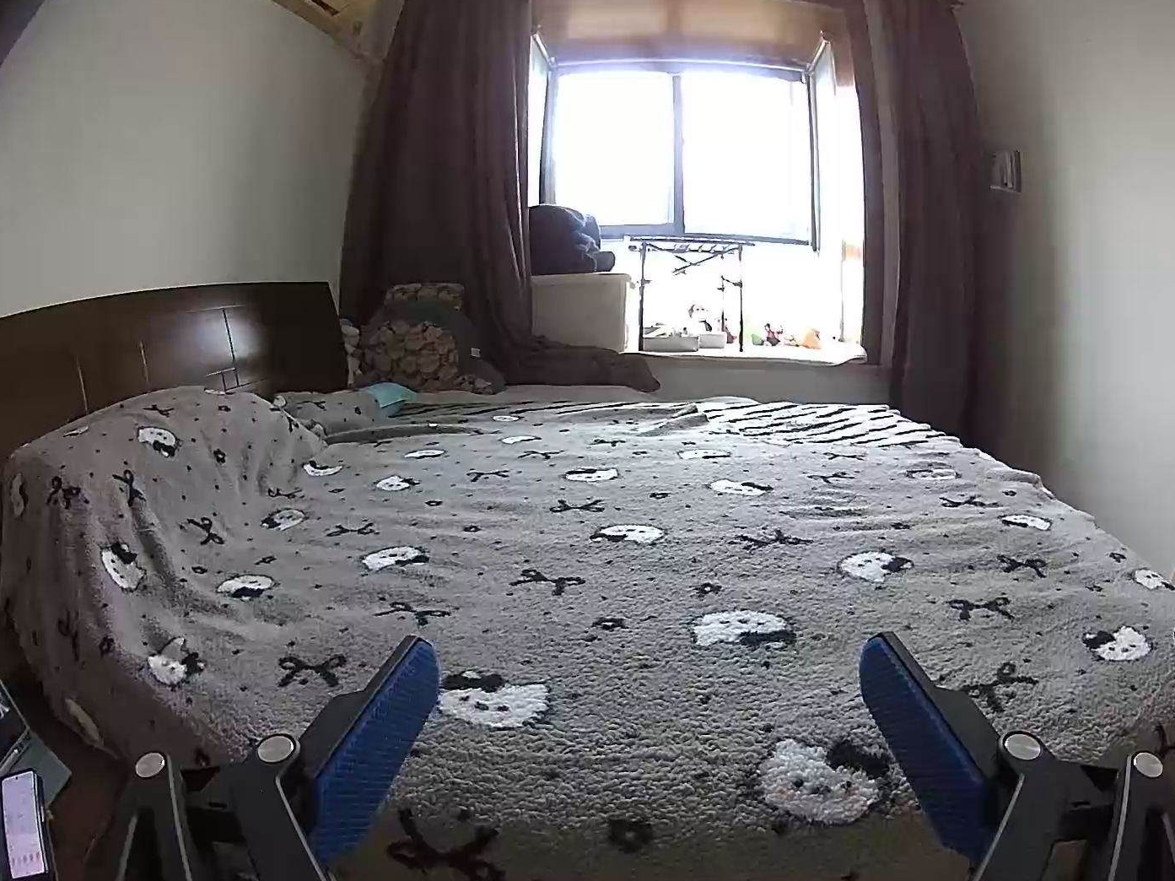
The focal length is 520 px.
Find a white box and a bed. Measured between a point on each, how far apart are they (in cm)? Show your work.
White box: at (579, 307), depth ~ 187.7 cm
Bed: at (651, 540), depth ~ 66.5 cm
Gap in the image plane ~ 81.2 cm
Depth gap = 187.7 - 66.5 = 121.2 cm
Total distance = sqrt(gap in the image plane**2 + depth gap**2) = sqrt(81.2**2 + 121.2**2) = 145.9 cm
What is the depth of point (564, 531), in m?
0.700
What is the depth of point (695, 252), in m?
2.242
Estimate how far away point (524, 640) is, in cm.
45.7
